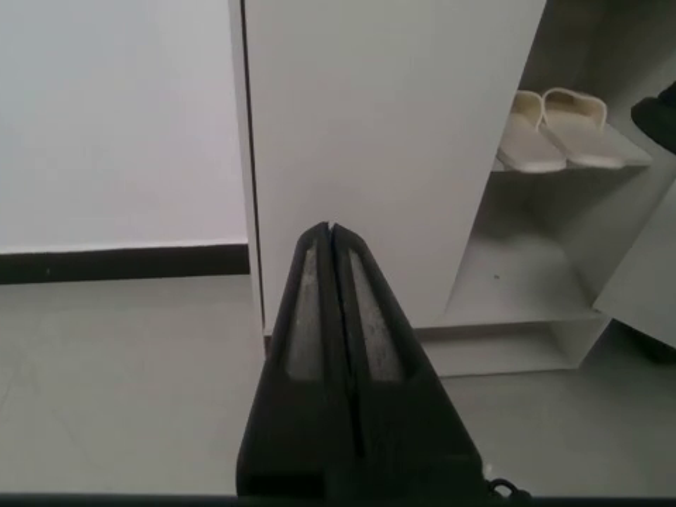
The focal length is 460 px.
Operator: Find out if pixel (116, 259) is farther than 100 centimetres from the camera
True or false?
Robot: False.
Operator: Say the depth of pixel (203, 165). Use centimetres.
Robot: 71.1 centimetres.
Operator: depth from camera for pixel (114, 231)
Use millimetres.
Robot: 763 millimetres.
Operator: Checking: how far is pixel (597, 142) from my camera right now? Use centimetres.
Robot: 57.8 centimetres.
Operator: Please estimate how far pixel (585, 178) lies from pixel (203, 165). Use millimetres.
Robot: 563 millimetres.
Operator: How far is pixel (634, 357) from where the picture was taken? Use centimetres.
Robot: 80.0 centimetres.
